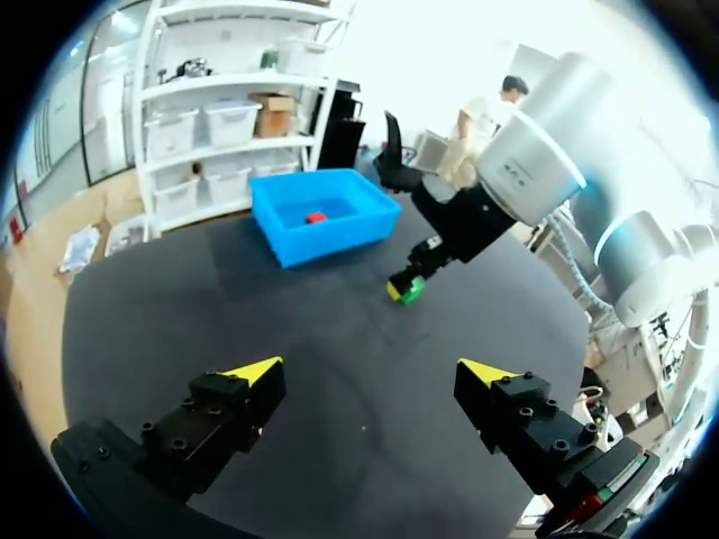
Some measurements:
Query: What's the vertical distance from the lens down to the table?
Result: It's 10.3 inches up.
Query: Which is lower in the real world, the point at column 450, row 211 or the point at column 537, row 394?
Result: It's the point at column 450, row 211.
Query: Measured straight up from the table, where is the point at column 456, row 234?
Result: Its height is 6.0 inches.
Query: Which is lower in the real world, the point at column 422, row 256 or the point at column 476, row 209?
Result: It's the point at column 422, row 256.
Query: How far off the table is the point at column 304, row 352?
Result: It's 0.0 inches up.
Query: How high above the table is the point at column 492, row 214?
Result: It's 7.6 inches up.
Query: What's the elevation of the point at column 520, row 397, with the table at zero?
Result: Its height is 8.1 inches.
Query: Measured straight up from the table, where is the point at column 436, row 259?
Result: Its height is 4.5 inches.
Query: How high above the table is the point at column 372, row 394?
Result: Its height is 0.0 inches.
